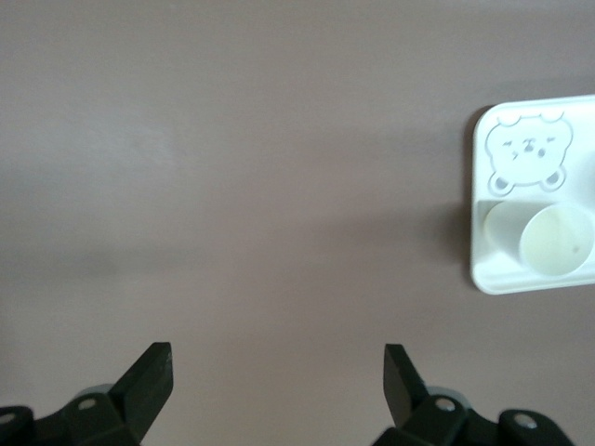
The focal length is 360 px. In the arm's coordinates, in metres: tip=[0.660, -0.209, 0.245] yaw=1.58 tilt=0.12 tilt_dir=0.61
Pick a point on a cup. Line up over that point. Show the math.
Cup: at (548, 237)
Spot straight below the gripper: (276, 240)
Gap right in the image ≈ 0.271 m
Gap up in the image ≈ 0.010 m
Image right, in the arm's axes = (cos(yaw), sin(yaw)) = (cos(1.58), sin(1.58)) = (-0.009, 1.000)
Image up, in the arm's axes = (-sin(yaw), cos(yaw)) = (-1.000, -0.009)
Move = gap right × image right + gap up × image up = 0.271 × (-0.009, 1.000) + 0.010 × (-1.000, -0.009) = (-0.012, 0.271) m
Target = tip + move = (0.660, -0.209) + (-0.012, 0.271) = (0.648, 0.062) m
Distance to move = √((-0.012)² + 0.271²) = 0.271 m
Already lined up (within 0.02 m)? 0.271 ≥ 0.02, so no
